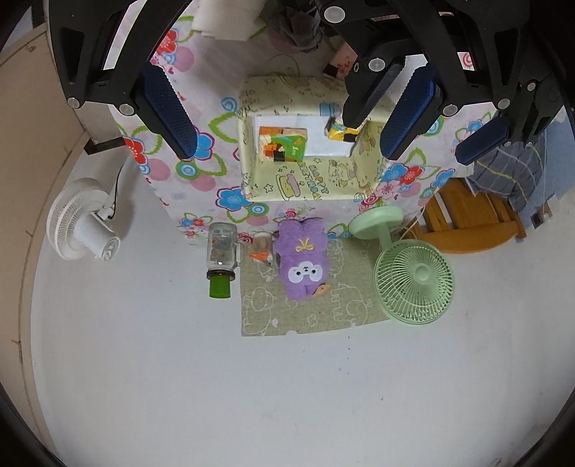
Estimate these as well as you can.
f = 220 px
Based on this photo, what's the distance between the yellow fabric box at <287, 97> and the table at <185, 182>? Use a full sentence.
Between the yellow fabric box at <287, 97> and the table at <185, 182>, the distance is 0.29 m.
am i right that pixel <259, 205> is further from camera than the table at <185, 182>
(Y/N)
Y.
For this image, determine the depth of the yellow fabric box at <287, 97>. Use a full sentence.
The camera's distance to the yellow fabric box at <287, 97> comes out to 0.21 m.
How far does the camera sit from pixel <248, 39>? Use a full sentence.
The photo places pixel <248, 39> at a depth of 0.18 m.
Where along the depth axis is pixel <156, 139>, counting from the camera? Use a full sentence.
Measured from the camera, pixel <156, 139> is 0.30 m away.
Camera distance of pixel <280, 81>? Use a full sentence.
The photo places pixel <280, 81> at a depth of 0.23 m.
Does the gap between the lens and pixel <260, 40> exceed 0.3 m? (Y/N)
N.
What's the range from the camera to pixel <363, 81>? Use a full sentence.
Relative to the camera, pixel <363, 81> sits at a depth of 0.08 m.
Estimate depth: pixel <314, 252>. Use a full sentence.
Seen from the camera, pixel <314, 252> lies at a depth of 0.55 m.
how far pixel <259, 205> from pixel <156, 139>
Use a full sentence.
The distance from pixel <259, 205> to pixel <156, 139> is 0.27 m.
